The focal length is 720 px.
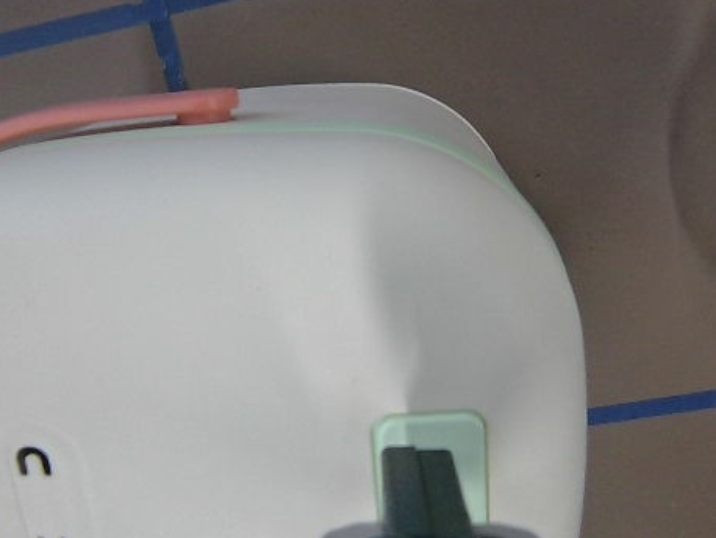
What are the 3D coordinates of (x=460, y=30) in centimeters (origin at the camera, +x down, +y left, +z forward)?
(-10.2, -4.4, 30.4)

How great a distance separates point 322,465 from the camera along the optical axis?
16.7 cm

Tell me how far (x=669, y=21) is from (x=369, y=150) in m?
0.201

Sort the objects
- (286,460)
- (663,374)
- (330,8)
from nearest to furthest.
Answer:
(286,460), (330,8), (663,374)

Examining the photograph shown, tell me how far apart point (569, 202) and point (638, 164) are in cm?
3.4

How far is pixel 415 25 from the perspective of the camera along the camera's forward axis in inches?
11.99

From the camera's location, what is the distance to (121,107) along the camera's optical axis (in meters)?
0.187

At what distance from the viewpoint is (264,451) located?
16.6cm

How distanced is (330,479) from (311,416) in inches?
0.65

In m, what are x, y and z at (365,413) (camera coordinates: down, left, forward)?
(0.032, -0.002, 0.162)

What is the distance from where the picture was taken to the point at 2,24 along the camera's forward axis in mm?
319

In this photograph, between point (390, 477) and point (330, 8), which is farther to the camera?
point (330, 8)

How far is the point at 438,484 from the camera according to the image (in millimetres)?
143

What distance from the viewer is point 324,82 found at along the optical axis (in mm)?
316

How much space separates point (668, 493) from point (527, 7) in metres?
0.256

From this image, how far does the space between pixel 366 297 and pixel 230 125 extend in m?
0.057

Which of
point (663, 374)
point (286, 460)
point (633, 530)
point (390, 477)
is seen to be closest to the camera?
point (390, 477)

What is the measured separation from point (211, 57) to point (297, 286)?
0.197 m

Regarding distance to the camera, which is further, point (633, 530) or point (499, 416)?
point (633, 530)

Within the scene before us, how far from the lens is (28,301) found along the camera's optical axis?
162 mm

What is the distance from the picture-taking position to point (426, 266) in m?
0.154

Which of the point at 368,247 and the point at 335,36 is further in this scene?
the point at 335,36

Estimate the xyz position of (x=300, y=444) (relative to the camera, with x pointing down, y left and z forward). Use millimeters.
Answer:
(39, 13, 165)
